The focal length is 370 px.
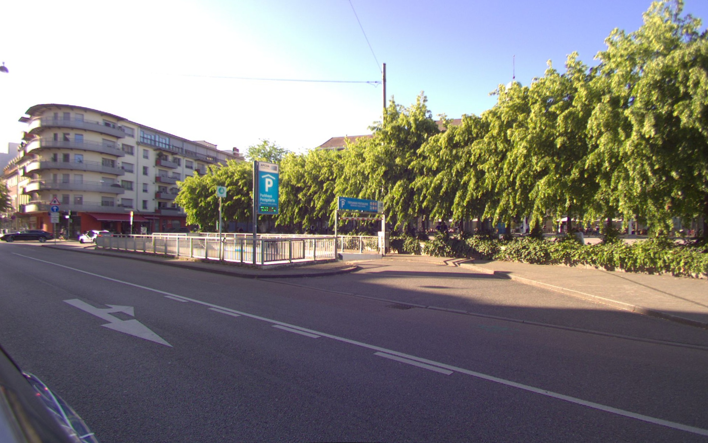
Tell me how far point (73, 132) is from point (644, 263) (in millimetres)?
64153

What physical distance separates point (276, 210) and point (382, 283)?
5967 mm

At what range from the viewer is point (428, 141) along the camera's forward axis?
18753 mm

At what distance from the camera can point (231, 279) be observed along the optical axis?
11914mm

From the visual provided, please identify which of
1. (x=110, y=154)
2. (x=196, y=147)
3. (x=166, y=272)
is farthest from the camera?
(x=196, y=147)

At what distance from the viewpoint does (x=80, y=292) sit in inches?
342

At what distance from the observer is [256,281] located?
11.5m

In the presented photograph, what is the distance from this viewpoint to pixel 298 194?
2866 centimetres

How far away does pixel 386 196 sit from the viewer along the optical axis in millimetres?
20984

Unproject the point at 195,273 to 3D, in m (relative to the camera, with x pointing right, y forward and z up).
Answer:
(-5.69, 13.64, -1.93)

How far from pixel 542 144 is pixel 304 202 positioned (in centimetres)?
1803

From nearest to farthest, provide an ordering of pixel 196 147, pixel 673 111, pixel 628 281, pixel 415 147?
pixel 628 281 → pixel 673 111 → pixel 415 147 → pixel 196 147

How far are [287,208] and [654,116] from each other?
946 inches

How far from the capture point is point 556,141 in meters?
12.8

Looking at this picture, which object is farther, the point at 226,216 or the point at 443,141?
the point at 226,216

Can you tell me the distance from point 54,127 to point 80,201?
10.1 meters

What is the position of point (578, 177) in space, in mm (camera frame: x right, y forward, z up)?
(7747, 12390, 1399)

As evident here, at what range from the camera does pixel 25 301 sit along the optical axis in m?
7.60

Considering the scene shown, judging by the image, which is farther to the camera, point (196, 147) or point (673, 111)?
point (196, 147)

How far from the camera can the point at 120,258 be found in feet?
65.1

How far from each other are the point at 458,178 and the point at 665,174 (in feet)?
24.6

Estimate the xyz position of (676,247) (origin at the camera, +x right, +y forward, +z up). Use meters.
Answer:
(9.83, 11.03, -0.81)

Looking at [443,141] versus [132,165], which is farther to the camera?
[132,165]
